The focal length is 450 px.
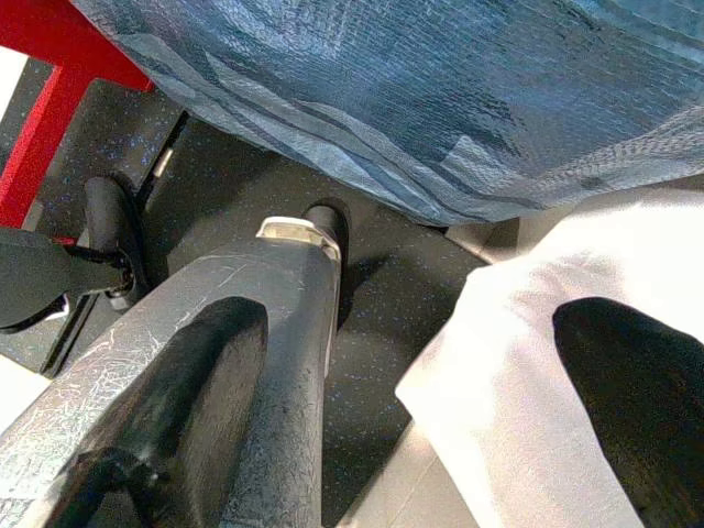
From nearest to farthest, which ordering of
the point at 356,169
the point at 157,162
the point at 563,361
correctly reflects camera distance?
the point at 563,361
the point at 356,169
the point at 157,162

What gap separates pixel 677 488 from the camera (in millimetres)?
66

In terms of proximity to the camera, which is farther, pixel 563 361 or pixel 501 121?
pixel 501 121

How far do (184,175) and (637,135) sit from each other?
53.8 cm

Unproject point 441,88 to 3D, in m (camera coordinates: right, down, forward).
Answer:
(0.029, -0.057, 0.146)

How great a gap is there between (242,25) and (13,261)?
1.039 ft

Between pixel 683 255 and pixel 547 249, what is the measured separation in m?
0.09

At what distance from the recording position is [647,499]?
73mm

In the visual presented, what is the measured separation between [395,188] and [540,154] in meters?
0.16

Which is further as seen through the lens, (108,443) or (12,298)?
(12,298)

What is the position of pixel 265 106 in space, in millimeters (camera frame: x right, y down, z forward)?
(-48, -86, 247)

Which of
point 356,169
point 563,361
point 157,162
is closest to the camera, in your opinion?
point 563,361

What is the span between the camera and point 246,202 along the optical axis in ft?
1.90

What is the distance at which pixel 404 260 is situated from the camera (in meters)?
0.59

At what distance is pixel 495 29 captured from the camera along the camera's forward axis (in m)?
0.11

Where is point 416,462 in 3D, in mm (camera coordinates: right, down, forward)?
(87, 276, 603)

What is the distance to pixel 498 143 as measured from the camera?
0.17 metres

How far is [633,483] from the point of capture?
0.250ft

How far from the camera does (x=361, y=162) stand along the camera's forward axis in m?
0.30

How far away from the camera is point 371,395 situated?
63.2 centimetres

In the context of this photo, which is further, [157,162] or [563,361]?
[157,162]

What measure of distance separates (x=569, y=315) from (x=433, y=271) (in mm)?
503

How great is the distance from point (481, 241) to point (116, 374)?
56.9 cm
